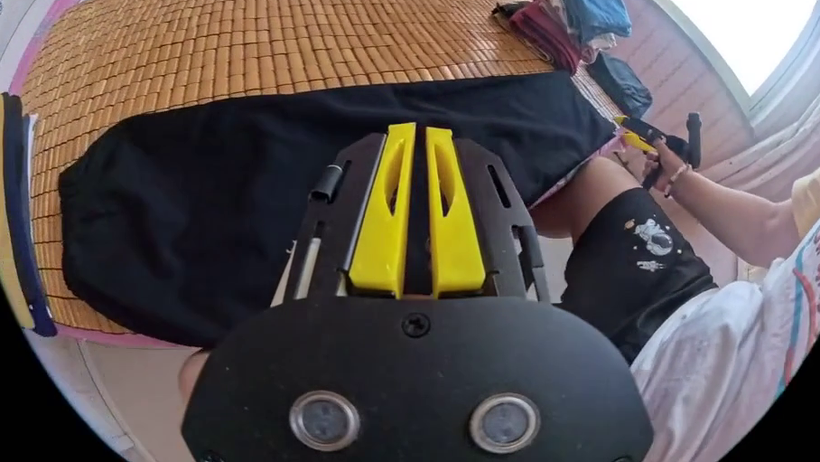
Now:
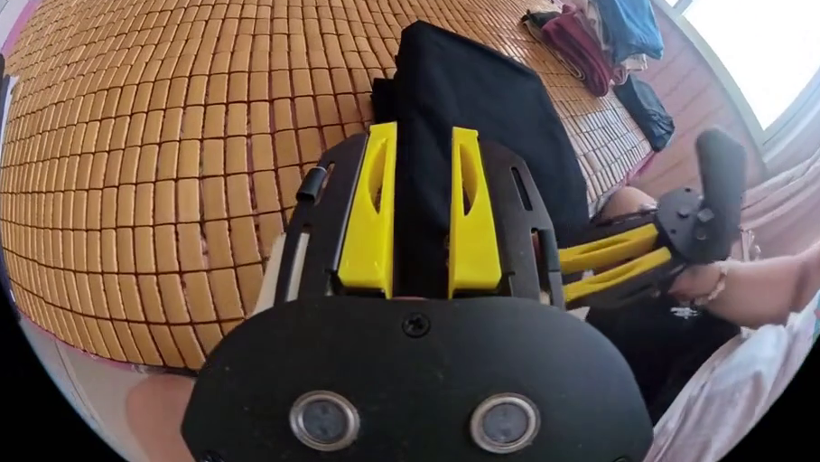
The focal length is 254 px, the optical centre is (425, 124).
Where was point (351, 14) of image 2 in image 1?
[336, 29]
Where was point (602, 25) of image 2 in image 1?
[566, 11]
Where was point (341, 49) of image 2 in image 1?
[331, 61]
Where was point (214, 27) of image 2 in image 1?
[223, 54]
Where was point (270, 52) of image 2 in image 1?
[274, 71]
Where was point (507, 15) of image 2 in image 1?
[478, 10]
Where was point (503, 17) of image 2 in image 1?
[474, 13]
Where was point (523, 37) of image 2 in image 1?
[493, 29]
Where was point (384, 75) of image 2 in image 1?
[369, 81]
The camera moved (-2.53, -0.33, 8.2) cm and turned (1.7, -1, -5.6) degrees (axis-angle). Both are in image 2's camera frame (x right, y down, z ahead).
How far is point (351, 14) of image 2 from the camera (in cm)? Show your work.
Match in image 1: (336, 29)
Lens distortion: too large to triangulate
Depth by eye ≈ 41.3 cm
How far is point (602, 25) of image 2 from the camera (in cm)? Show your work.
Match in image 1: (566, 11)
Lens distortion: too large to triangulate
Depth by eye ≈ 57.0 cm
